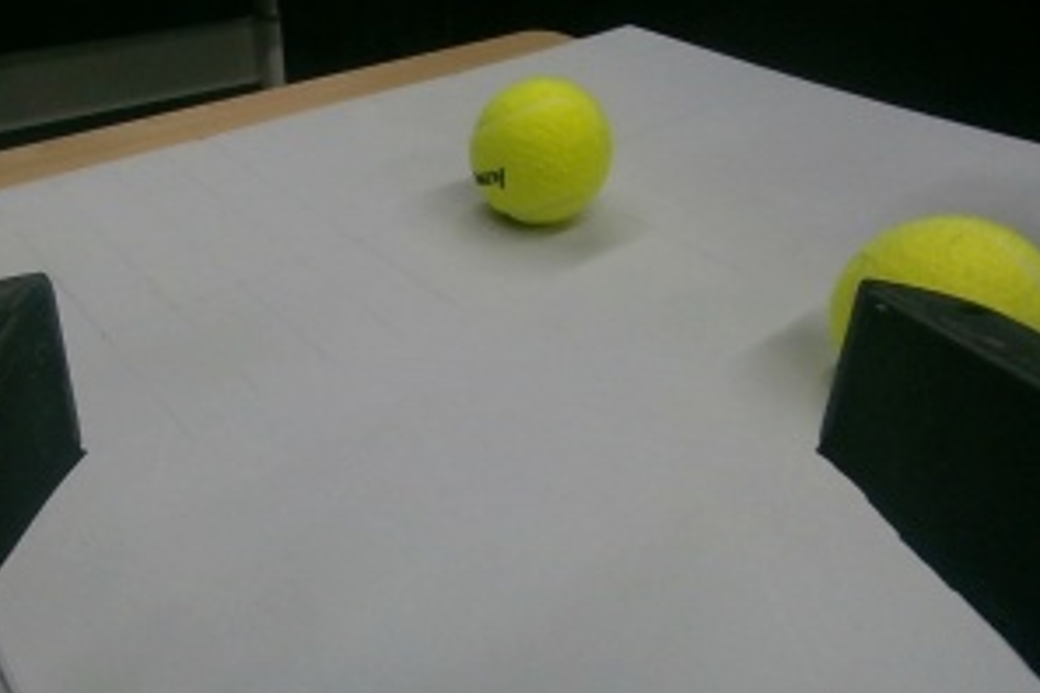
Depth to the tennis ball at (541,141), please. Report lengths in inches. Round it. 13 in
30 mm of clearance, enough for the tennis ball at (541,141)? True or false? false
